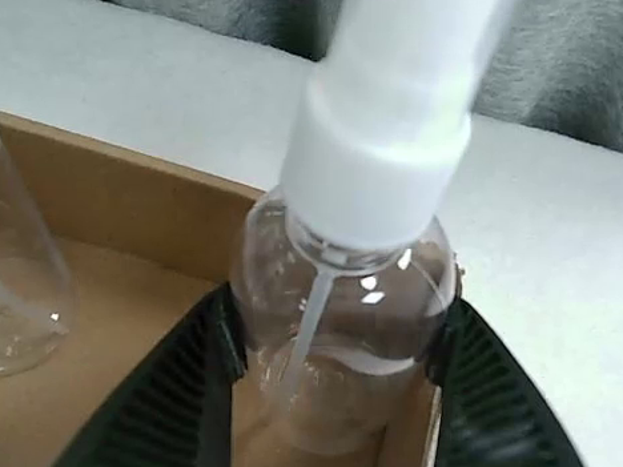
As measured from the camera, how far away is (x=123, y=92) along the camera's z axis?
26.9cm

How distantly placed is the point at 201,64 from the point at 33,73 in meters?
0.074

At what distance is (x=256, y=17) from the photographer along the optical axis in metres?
0.303

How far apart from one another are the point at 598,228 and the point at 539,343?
0.207 ft

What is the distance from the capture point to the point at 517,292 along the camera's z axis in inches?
8.84

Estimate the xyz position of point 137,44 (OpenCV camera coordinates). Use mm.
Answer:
(-81, -89, 291)

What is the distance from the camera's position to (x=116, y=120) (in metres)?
0.259

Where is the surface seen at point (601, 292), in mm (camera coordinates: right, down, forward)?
(112, 23, 226)

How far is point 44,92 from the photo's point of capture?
10.70 inches

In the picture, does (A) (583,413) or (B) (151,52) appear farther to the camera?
(B) (151,52)

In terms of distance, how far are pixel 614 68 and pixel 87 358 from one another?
0.249 metres

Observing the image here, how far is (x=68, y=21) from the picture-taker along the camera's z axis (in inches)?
11.91

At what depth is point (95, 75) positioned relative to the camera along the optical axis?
0.277 meters

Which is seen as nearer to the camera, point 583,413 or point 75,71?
point 583,413

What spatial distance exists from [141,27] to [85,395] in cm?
18.5

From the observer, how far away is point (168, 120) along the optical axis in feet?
0.854

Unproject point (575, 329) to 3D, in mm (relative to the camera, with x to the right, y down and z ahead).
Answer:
(98, 35, 217)

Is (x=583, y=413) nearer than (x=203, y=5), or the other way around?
(x=583, y=413)

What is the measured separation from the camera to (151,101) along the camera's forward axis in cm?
26.7

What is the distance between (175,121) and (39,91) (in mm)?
64

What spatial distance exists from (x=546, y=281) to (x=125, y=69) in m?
0.204
